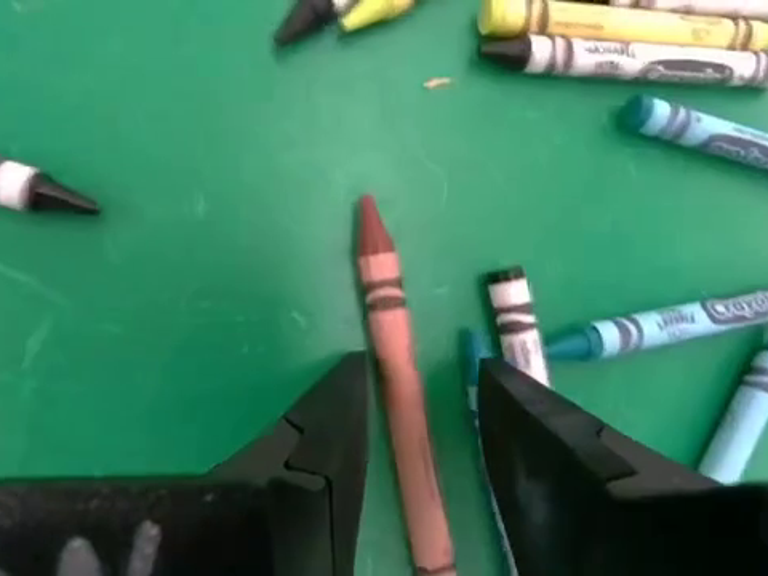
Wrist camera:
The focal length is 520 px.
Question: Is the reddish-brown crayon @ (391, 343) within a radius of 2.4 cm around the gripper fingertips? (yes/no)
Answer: Yes

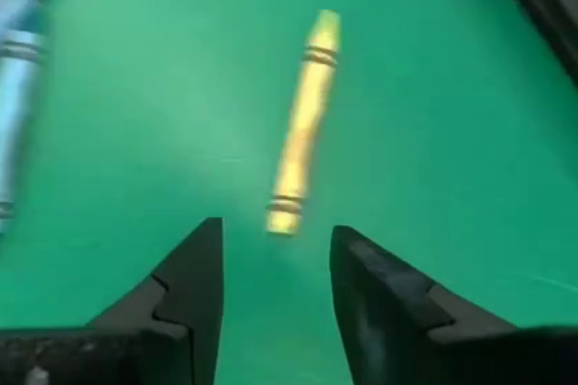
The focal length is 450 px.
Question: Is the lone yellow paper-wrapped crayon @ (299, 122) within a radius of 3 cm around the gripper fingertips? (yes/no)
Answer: No

